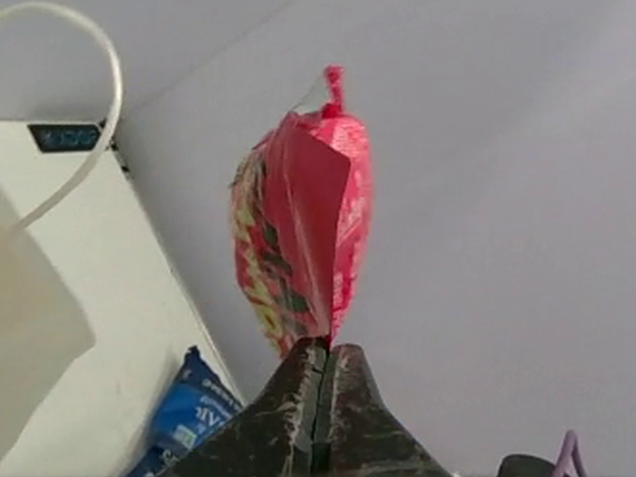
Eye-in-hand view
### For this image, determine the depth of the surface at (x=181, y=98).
0.918 meters

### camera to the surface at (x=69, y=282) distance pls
0.743 meters

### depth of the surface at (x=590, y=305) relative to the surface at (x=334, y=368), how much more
0.630 meters

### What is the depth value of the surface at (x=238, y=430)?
0.097 meters

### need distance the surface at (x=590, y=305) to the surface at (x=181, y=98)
0.527 meters

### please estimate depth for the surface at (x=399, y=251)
0.837 meters

